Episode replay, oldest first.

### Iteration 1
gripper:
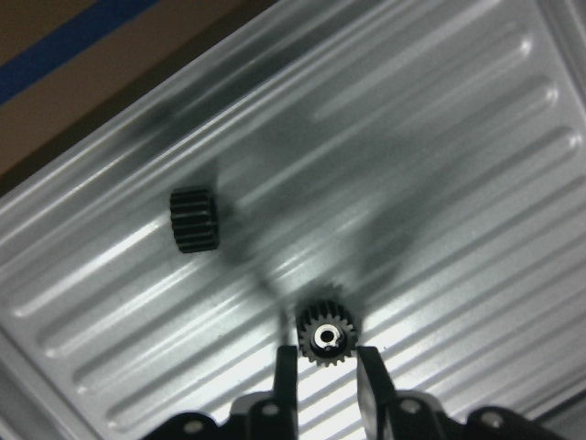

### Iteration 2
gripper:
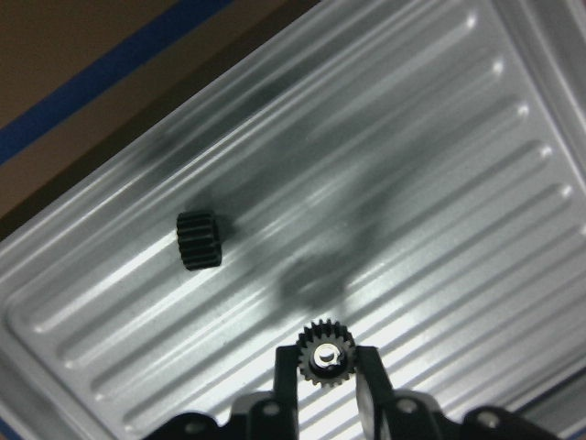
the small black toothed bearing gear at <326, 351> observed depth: 15 cm
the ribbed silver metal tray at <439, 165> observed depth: 16 cm
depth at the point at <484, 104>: 16 cm
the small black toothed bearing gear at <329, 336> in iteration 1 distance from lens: 16 cm
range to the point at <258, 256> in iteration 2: 17 cm
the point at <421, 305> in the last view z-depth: 18 cm
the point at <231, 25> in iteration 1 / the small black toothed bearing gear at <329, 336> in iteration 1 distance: 11 cm
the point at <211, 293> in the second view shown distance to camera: 17 cm
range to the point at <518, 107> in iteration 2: 16 cm
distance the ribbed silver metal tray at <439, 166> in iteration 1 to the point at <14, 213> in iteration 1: 15 cm
